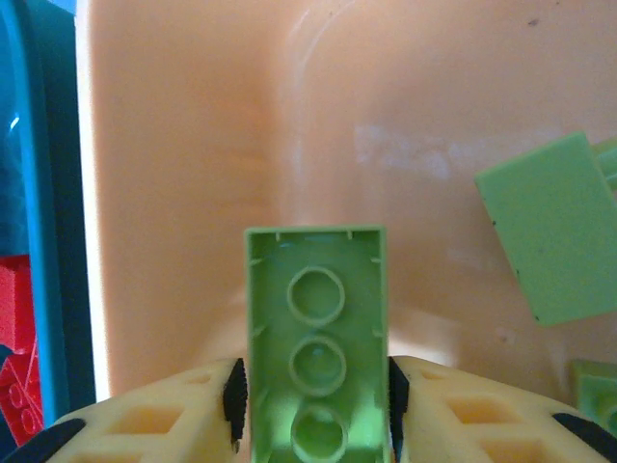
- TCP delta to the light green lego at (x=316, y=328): Right by 0.0 centimeters / up by 1.4 centimeters / forward by 0.0 centimeters.
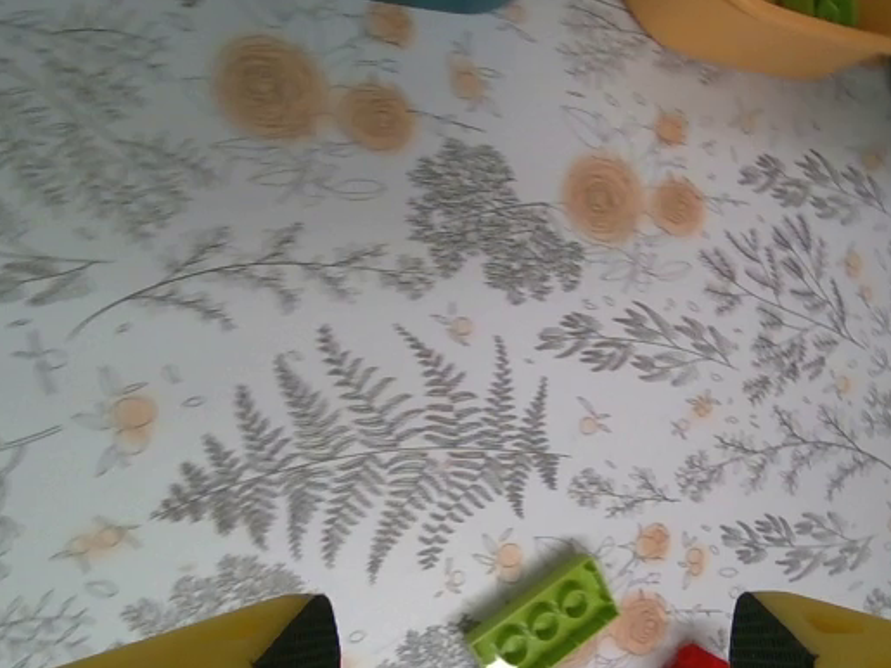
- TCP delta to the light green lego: Right by 0.7 centimeters / down by 14.9 centimeters / forward by 14.3 centimeters.
